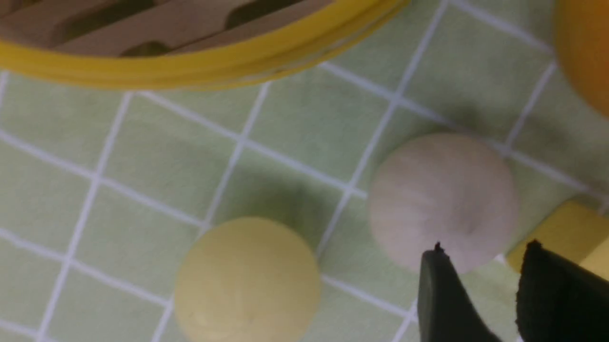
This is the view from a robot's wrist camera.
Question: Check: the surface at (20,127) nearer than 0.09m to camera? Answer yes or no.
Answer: No.

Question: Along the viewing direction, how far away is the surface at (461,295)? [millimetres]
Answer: 93mm.

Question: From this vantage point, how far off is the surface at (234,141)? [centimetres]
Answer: 17.3cm.

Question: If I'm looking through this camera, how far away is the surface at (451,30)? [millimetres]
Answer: 161mm.

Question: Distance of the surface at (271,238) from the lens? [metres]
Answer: 0.157m.

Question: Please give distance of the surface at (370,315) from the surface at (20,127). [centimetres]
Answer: 16.3cm.

